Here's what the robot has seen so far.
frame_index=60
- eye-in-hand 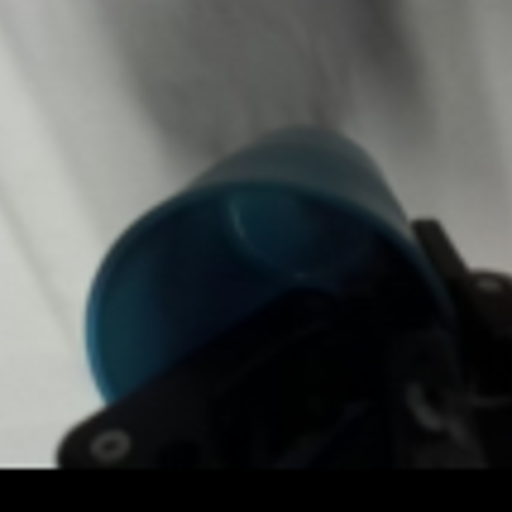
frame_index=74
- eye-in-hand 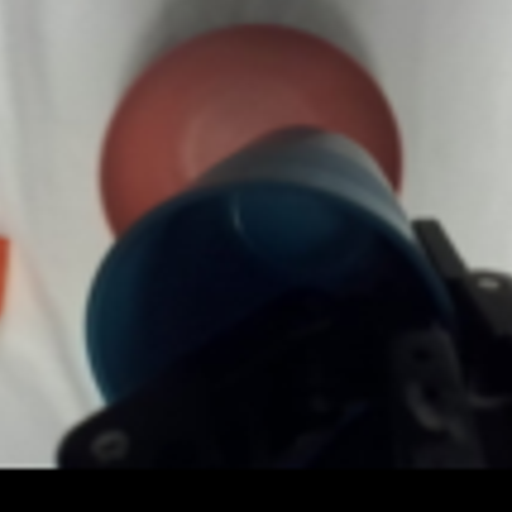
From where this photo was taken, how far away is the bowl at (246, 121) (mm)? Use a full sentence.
Measured from the camera, the bowl at (246, 121) is 372 mm away.
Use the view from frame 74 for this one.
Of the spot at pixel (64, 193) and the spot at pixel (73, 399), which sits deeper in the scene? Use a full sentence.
As for the spot at pixel (64, 193) and the spot at pixel (73, 399), the farther away is the spot at pixel (73, 399).
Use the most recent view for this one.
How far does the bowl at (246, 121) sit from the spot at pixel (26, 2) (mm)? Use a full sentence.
The bowl at (246, 121) lies at a distance from the spot at pixel (26, 2) of about 147 mm.
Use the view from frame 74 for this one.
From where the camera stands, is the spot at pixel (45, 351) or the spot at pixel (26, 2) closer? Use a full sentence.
Looking at the spot at pixel (45, 351) and the spot at pixel (26, 2), the camera sits closer to the spot at pixel (26, 2).
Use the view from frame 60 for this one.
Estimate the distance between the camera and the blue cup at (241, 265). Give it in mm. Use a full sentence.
The scene depth at the blue cup at (241, 265) is 180 mm.
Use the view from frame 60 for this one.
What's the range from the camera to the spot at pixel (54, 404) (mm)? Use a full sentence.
In camera coordinates, the spot at pixel (54, 404) has a depth of 288 mm.
